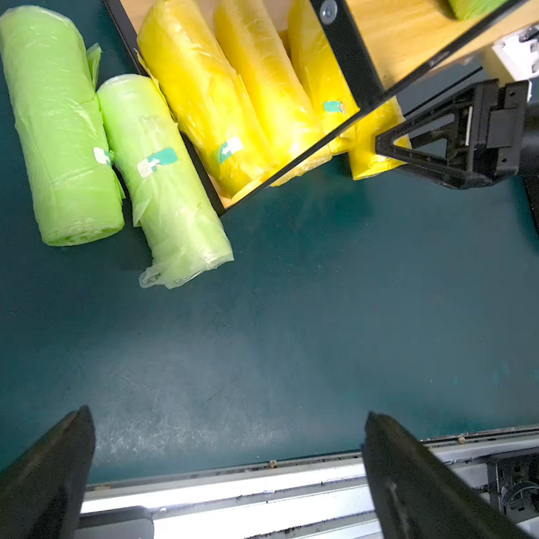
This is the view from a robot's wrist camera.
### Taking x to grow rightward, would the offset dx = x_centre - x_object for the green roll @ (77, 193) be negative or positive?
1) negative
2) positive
2)

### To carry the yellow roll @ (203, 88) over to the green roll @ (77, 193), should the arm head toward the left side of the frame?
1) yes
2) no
1)

